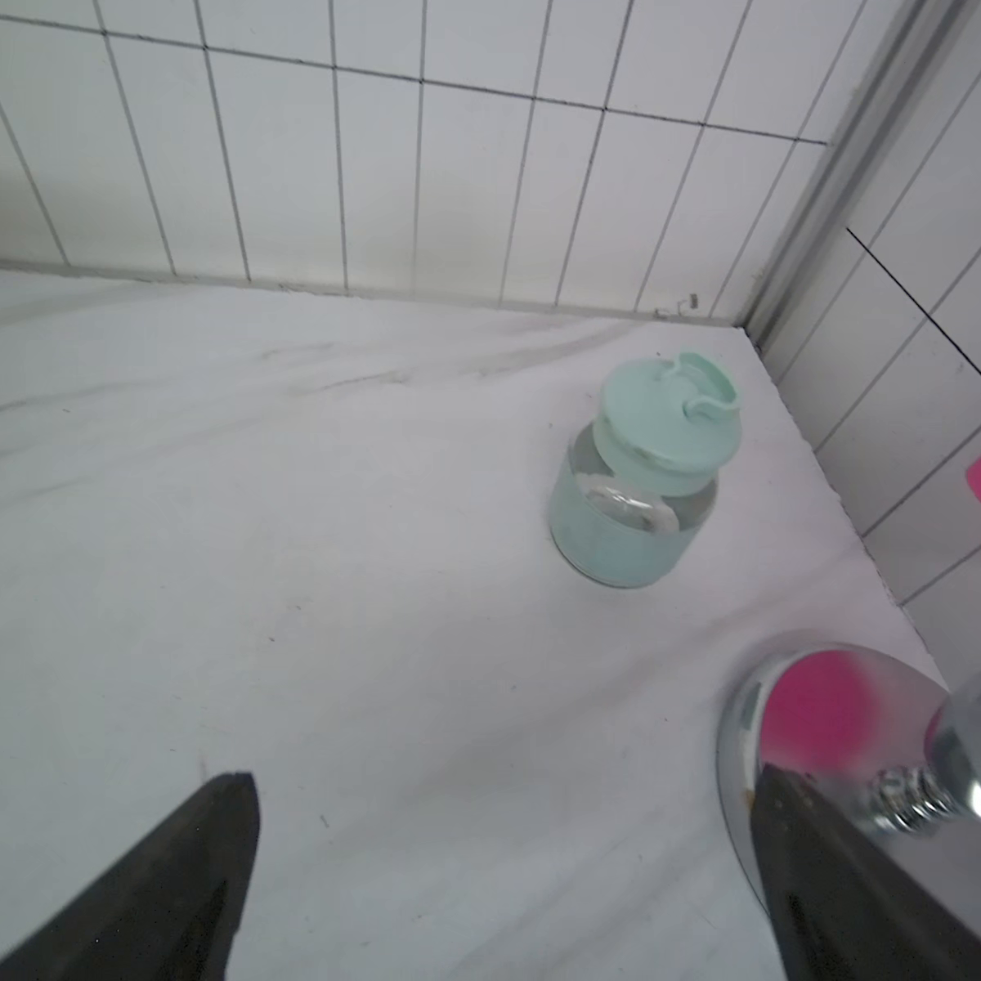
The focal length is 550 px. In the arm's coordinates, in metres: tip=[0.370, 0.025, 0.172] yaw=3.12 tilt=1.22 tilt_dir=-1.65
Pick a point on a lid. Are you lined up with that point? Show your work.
Lid: pixel (638, 475)
Spot straight below the gripper: (442, 931)
Error right in the image: about 0.074 m
Error up in the image: about 0.157 m
Image right, in the arm's axes = (cos(yaw), sin(yaw)) = (cos(3.12), sin(3.12)) = (-1.000, 0.022)
Image up, in the arm's axes = (-sin(yaw), cos(yaw)) = (-0.022, -1.000)
Move = error right * image right + error up * image up = 0.074 * (-1.000, 0.022) + 0.157 * (-0.022, -1.000) = (-0.077, -0.155) m
Target = tip + move = (0.370, 0.025) + (-0.077, -0.155) = (0.293, -0.130) m
Length of the move = sqrt((-0.077)^2 + (-0.155)^2) = 0.173 m
Lined up (within 0.02 m)? 0.173 >= 0.02, so no
